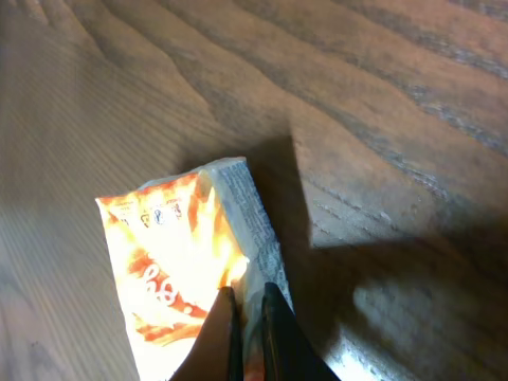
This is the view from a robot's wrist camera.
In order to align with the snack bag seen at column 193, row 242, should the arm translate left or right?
Left.
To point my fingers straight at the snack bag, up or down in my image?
Up.
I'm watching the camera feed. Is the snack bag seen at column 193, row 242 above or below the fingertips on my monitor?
Above.
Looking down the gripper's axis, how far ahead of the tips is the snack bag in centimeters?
~1.2 cm.
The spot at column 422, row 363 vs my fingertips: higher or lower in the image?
Lower.
